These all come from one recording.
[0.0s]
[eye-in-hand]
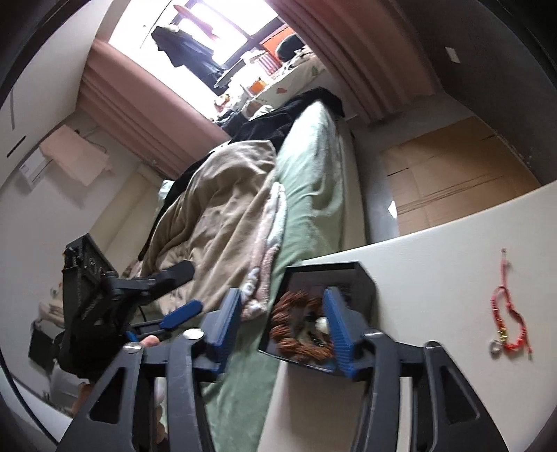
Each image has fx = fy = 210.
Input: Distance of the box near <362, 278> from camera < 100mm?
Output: No
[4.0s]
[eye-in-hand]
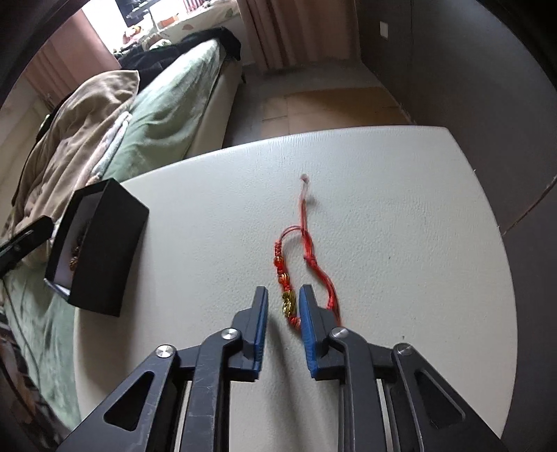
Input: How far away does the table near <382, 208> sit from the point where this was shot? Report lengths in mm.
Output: 135mm
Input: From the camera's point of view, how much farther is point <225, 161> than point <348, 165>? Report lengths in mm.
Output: 33mm
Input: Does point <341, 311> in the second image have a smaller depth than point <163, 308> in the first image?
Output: Yes
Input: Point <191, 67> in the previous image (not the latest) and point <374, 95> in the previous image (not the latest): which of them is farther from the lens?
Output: Point <191, 67> in the previous image (not the latest)
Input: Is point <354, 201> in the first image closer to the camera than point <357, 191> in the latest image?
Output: No
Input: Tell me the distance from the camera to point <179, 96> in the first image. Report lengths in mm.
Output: 1359mm
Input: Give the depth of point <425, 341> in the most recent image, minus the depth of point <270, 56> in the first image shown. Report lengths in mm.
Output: -1498mm
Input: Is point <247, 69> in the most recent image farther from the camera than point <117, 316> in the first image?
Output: Yes
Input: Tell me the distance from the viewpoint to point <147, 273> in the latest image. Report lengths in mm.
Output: 160mm
